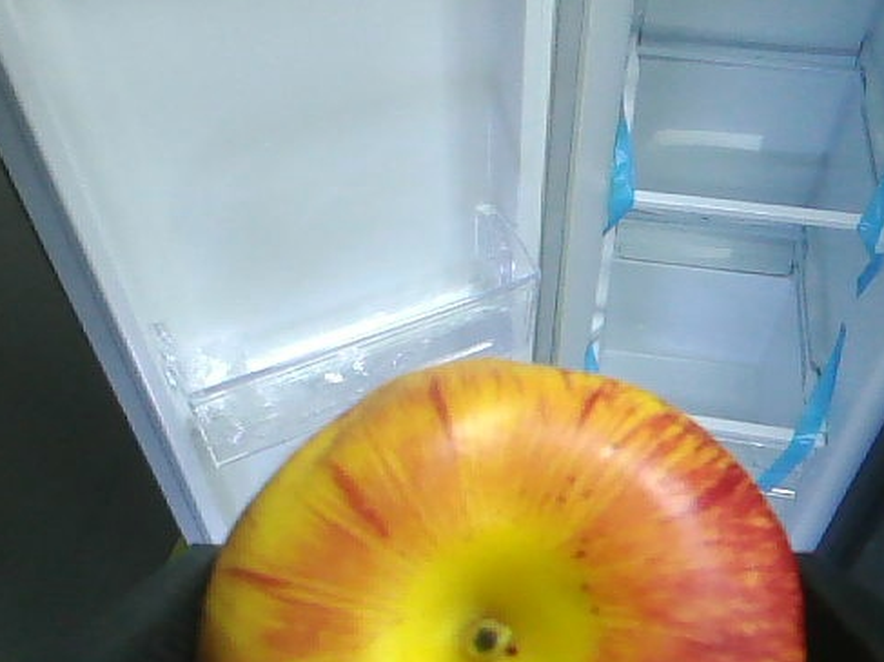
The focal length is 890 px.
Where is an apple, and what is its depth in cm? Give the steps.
Position in the image: (501, 626)
Endpoints: (206, 606), (801, 606)
Size in the image = 801 − 206 = 595 px
True size ≈ 6.5 cm
Depth = focal length × true size / size in the image = 890 × 6.5 / 595 = 9.7 cm
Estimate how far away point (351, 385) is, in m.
0.687
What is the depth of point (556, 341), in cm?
89.7
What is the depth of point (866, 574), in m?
1.057
